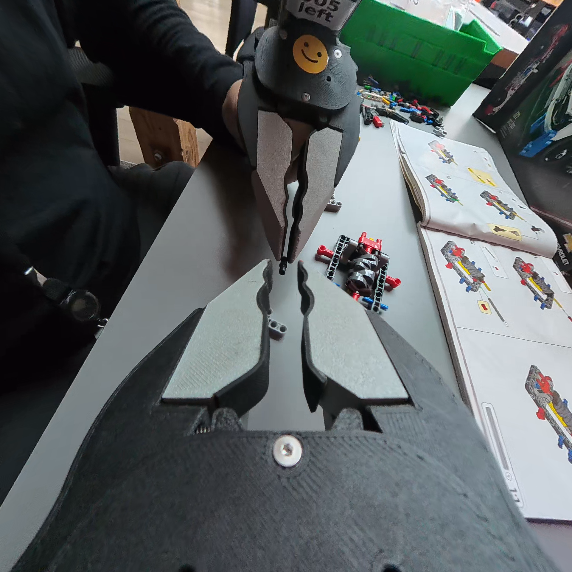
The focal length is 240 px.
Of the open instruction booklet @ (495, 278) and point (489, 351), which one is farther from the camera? The open instruction booklet @ (495, 278) is more distant.
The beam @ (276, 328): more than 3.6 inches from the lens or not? yes
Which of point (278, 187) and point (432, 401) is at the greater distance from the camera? Point (278, 187), it's more distant.
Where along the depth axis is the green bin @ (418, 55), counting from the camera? The green bin @ (418, 55) sits about 18 inches away.
